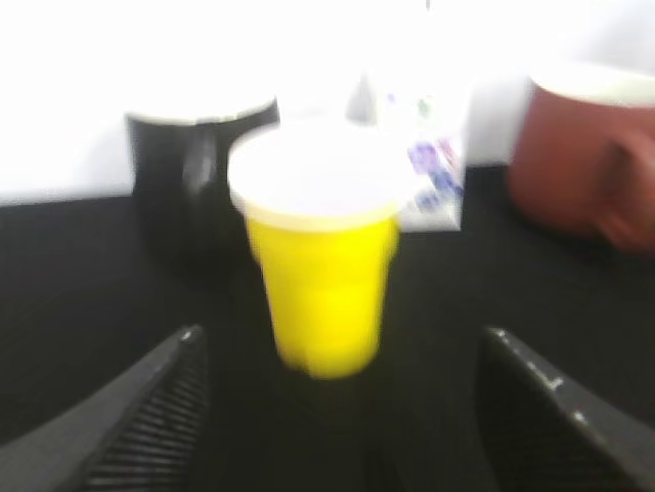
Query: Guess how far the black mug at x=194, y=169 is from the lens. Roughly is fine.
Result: approx. 10 inches
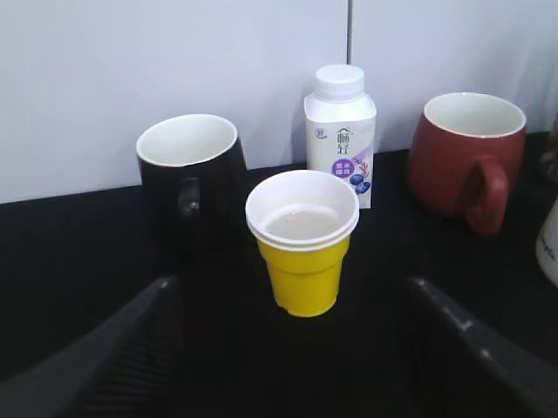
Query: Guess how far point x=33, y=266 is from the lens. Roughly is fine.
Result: approx. 14 inches
